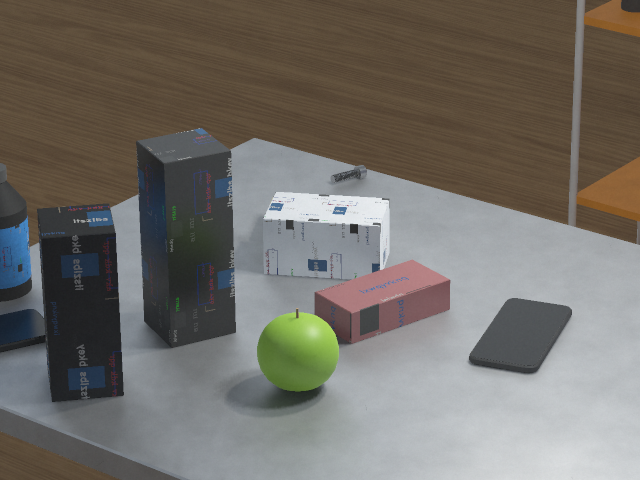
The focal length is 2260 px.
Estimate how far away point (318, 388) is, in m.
2.214
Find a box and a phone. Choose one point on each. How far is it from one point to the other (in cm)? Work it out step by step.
Box: at (81, 301), depth ≈ 215.4 cm
Phone: at (521, 335), depth ≈ 229.6 cm
Gap across the image ≈ 43.4 cm
Depth gap = 229.6 − 215.4 = 14.2 cm
Total distance = √(gap across the image² + depth gap²) = √(43.4² + 14.2²) = 45.7 cm
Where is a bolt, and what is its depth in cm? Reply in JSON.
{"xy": [350, 174], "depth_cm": 268.1}
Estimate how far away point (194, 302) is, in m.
2.287
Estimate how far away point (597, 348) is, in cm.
228.7
